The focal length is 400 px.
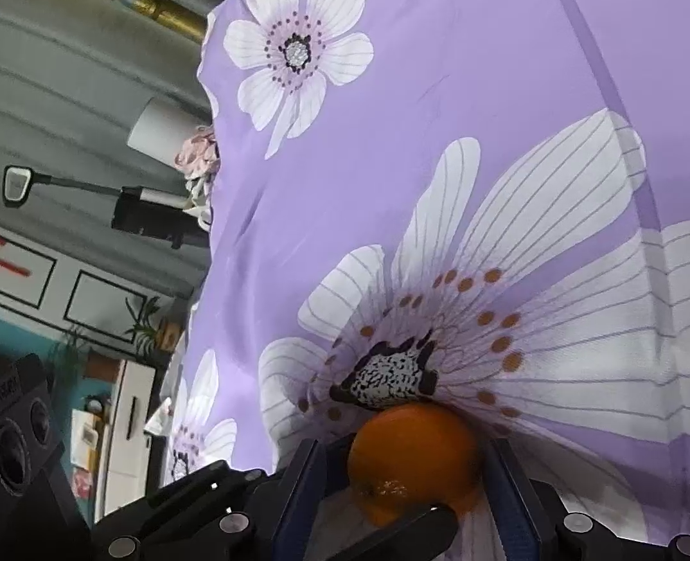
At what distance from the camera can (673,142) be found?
0.101 metres

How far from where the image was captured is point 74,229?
1789mm

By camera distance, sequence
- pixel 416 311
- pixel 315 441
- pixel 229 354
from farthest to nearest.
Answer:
1. pixel 229 354
2. pixel 416 311
3. pixel 315 441

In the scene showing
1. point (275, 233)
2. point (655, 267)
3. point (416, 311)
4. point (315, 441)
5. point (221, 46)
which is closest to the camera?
point (655, 267)

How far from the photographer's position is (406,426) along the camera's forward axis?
0.367 feet

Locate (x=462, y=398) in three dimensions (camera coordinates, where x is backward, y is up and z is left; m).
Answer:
(-0.108, -0.034, -0.034)

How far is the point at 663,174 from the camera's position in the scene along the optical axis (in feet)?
0.329

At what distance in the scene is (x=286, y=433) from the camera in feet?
0.552

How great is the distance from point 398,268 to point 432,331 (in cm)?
6.1

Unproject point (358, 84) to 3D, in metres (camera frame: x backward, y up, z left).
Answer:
(-0.356, 0.193, -0.007)

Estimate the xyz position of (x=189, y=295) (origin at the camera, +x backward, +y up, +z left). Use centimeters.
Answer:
(-233.5, -6.3, 97.1)

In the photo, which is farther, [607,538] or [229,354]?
[229,354]

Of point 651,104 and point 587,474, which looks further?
point 651,104

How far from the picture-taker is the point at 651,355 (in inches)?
2.63

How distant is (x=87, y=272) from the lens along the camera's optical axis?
2060mm

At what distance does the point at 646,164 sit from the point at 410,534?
0.144m

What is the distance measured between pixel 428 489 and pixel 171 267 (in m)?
2.219

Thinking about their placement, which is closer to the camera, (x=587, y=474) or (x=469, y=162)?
(x=587, y=474)

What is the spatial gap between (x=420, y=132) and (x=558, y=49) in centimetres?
10.0

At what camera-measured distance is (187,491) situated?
0.431ft

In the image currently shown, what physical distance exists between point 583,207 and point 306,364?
132mm

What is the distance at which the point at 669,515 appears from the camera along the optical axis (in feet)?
0.205

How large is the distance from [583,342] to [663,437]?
3.2 cm
